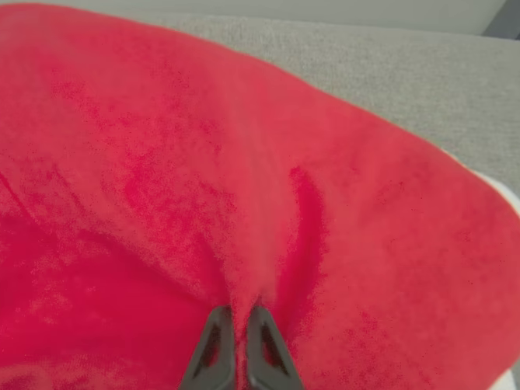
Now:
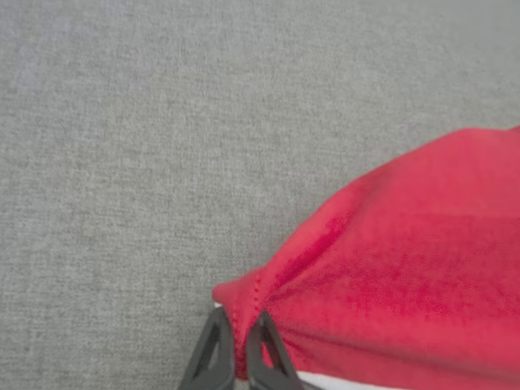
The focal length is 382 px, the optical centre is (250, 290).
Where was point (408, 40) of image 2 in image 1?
out of view
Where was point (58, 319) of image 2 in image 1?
out of view
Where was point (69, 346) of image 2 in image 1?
out of view
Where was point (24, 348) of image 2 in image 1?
out of view
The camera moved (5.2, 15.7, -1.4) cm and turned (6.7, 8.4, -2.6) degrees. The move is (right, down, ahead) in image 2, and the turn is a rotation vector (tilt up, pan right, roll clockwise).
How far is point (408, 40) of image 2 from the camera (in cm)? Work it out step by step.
In image 1: out of view, so can't triangulate
Depth by eye ≈ 21.3 cm
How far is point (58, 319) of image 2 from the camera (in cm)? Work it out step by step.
In image 1: out of view, so can't triangulate
Depth by eye ≈ 11.6 cm
